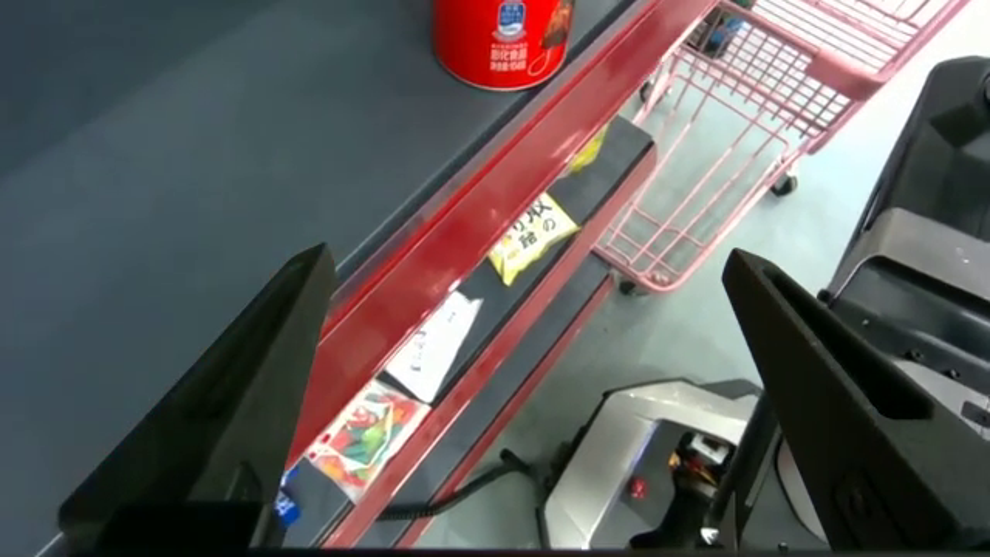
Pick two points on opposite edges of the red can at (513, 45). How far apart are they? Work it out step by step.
Real size ≈ 5.9 cm
Edges: (435, 45), (565, 45)
Apparent size = 565 - 435 = 130 px
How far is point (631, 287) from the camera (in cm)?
122.5
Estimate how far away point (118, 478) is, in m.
0.068
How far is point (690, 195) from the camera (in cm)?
124.1
